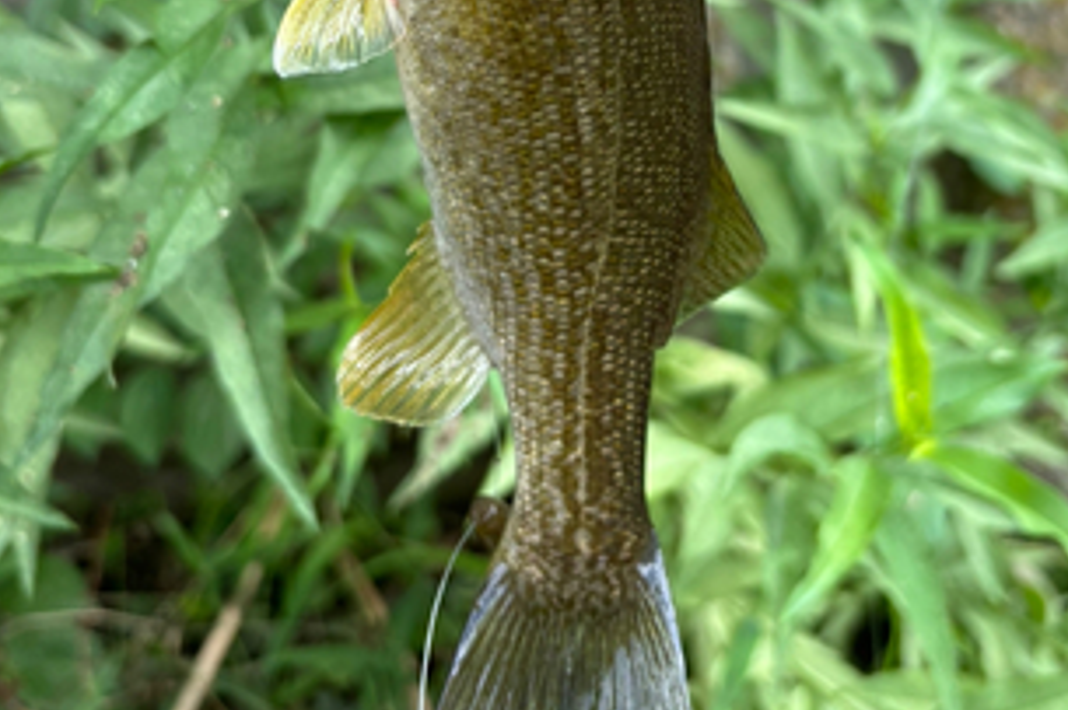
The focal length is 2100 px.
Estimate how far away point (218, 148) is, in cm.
44.7
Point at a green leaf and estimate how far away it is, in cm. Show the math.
Location: (246, 361)
Edges: (208, 250), (309, 526)
Apparent span = √((309 − 208)² + (526 − 250)²) = 294 px
Real span ≈ 6.5 cm
Depth = focal length × real span ÷ apparent span = 2100 × 6.5 ÷ 294 = 46.4 cm
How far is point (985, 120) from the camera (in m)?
0.571
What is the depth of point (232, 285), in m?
0.471
